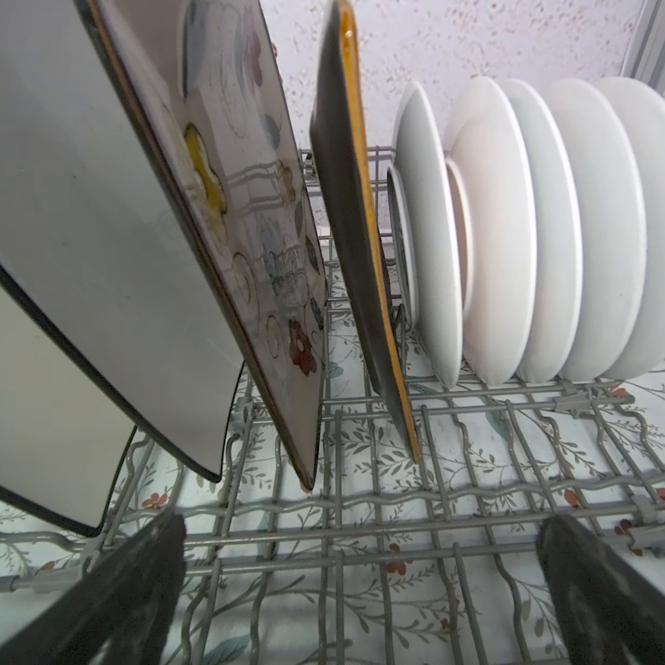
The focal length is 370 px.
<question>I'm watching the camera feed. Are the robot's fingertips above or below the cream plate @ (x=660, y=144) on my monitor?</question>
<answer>Below.</answer>
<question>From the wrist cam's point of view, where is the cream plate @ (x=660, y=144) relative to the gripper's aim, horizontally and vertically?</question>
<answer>140mm to the right, 79mm up.</answer>
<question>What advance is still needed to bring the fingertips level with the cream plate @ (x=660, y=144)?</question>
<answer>About 127mm.</answer>
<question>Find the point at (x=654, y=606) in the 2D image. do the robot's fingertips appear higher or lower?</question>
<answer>Higher.</answer>
